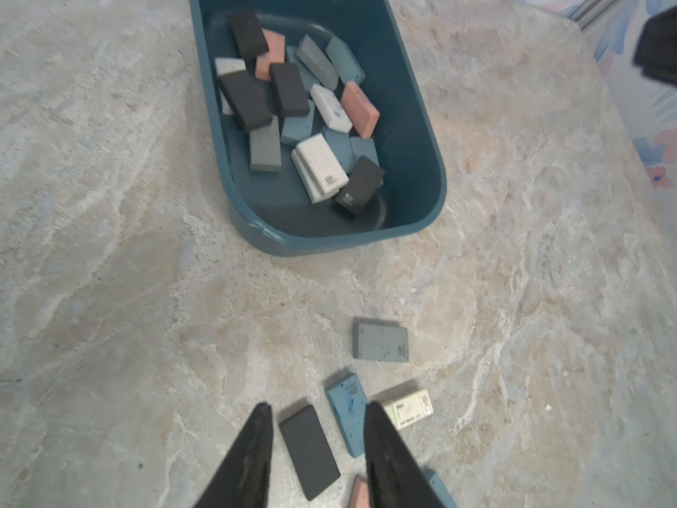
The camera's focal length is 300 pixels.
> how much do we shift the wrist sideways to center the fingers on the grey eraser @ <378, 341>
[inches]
Right 1.8 inches
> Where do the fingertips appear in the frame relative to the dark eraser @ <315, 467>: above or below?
Above
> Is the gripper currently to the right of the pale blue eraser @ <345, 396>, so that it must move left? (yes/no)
No
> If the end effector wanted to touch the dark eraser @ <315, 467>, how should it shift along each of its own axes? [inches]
Left 0.1 inches / down 4.8 inches / forward 2.0 inches
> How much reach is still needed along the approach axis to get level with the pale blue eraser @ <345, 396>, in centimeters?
About 8.2 centimeters
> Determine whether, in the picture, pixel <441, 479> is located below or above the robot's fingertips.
Below
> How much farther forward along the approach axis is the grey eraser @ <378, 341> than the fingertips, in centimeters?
About 11.3 centimeters
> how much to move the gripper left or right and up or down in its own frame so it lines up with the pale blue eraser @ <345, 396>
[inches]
Right 0.7 inches / down 3.9 inches
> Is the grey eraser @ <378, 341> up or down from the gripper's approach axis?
Down
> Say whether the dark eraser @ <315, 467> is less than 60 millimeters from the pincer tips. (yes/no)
No
